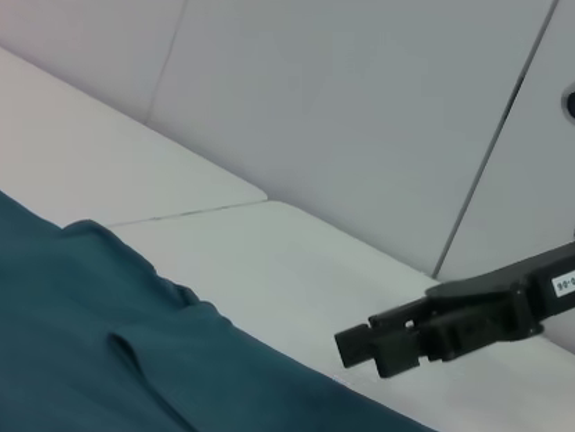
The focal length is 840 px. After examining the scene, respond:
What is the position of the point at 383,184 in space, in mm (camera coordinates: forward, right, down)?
(849, 97, -32)

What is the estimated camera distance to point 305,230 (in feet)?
2.712

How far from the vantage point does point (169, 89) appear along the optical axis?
3.117 feet

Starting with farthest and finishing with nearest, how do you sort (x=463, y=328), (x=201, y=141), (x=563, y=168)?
(x=201, y=141)
(x=563, y=168)
(x=463, y=328)

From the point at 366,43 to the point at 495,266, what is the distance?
25.4 cm

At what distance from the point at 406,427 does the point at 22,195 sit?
339 mm

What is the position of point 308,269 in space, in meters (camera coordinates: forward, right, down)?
(0.725, 0.018, 0.046)

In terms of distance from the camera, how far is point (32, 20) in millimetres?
1023

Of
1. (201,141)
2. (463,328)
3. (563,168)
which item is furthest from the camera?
(201,141)

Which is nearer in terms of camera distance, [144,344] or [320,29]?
[144,344]

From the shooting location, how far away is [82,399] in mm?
424

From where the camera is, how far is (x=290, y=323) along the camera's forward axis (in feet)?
1.997

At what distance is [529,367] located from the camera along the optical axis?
0.703 metres

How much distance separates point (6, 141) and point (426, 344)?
44.8cm

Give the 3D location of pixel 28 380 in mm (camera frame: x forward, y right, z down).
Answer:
(421, -125, 80)

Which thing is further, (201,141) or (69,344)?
(201,141)

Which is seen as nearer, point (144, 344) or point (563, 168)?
point (144, 344)

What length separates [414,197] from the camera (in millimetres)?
835

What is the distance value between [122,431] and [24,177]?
1.065 feet

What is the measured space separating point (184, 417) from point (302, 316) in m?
0.202

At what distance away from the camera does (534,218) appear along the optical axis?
78.4 cm

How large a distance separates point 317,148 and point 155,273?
34.4 centimetres

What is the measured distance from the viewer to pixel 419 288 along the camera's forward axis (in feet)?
2.585
